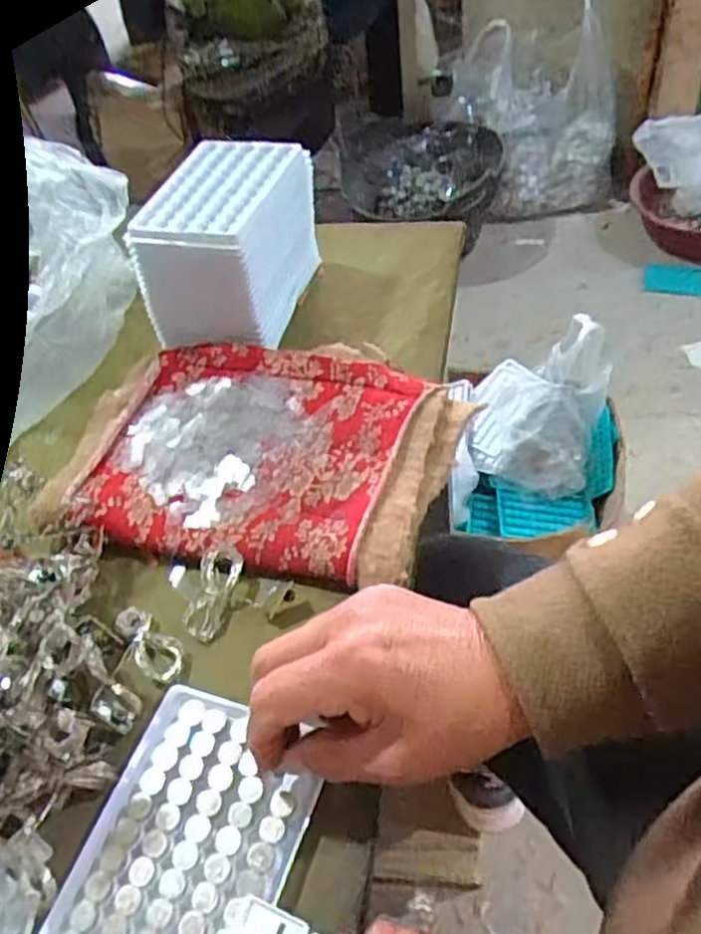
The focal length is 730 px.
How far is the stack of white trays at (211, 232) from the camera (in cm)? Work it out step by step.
Opposite edges: (219, 141), (219, 343)
Physical size ≈ 15.0 cm
Apparent size = 343 - 141 = 202 px
Distance = focal length · physical size / apparent size = 730 · 15.0 / 202 = 54.2 cm
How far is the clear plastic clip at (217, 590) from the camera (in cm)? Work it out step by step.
Opposite edges: (229, 547), (198, 641)
Physical size ≈ 5.5 cm
Apparent size = √((229 - 198)² + (641 - 547)²) = 99 px
Distance = focal length · physical size / apparent size = 730 · 5.5 / 99 = 40.6 cm
